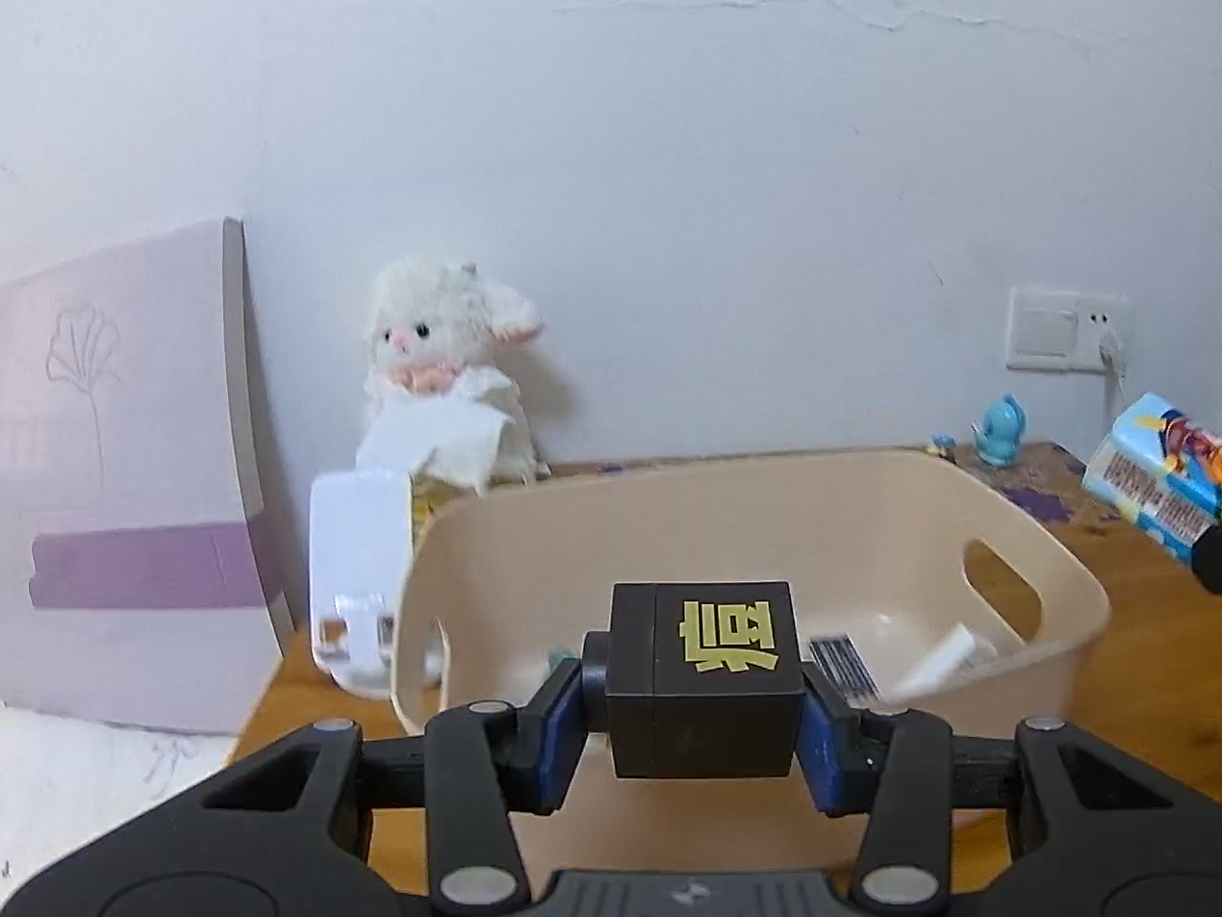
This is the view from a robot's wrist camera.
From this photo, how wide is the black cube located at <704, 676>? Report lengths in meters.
0.037 m.

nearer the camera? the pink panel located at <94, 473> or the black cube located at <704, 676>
The black cube.

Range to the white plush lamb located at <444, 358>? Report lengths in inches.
22.1 in.

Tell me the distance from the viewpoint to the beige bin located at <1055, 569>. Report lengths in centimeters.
31.7 cm.

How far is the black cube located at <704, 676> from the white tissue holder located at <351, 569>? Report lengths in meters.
0.326 m.

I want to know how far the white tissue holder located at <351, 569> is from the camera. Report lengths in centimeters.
38.9 cm.

